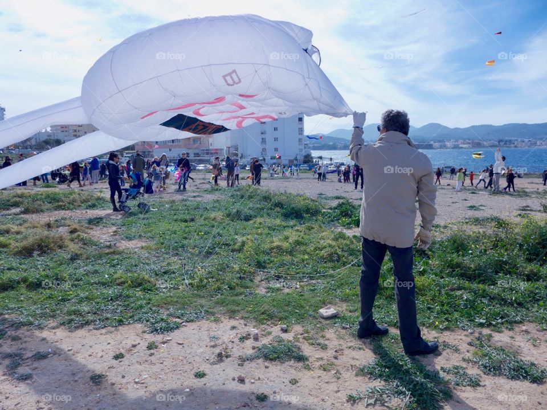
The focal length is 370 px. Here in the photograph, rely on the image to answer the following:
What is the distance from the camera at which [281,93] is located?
5.14m

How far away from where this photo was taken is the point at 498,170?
68.6 ft

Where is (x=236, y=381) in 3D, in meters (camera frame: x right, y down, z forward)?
(-0.33, 1.61, 3.35)

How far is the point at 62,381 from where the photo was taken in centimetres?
337

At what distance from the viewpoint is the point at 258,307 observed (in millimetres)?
4898

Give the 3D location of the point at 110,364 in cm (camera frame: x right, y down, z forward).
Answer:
(-161, 158, 363)

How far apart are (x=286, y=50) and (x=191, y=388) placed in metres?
4.05

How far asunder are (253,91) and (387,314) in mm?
3450

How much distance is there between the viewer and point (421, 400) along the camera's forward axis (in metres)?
3.00

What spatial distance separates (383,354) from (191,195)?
1396cm

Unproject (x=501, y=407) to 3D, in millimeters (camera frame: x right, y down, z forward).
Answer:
(1836, 1634, 2965)

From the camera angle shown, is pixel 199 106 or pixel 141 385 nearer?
pixel 141 385

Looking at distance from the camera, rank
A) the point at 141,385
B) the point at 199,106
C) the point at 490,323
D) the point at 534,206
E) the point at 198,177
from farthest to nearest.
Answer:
1. the point at 198,177
2. the point at 534,206
3. the point at 199,106
4. the point at 490,323
5. the point at 141,385

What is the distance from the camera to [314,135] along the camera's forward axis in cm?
913

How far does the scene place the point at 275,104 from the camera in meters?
6.39

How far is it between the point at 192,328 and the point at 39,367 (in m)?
1.54

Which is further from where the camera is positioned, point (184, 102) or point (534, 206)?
point (534, 206)

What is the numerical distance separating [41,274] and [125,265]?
126 centimetres

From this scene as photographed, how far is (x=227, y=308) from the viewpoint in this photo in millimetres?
4902

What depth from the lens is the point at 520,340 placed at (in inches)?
158

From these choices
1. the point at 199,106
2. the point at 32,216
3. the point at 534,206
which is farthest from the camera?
the point at 534,206

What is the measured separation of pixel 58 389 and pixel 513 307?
5.21 m

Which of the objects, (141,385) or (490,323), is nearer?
(141,385)
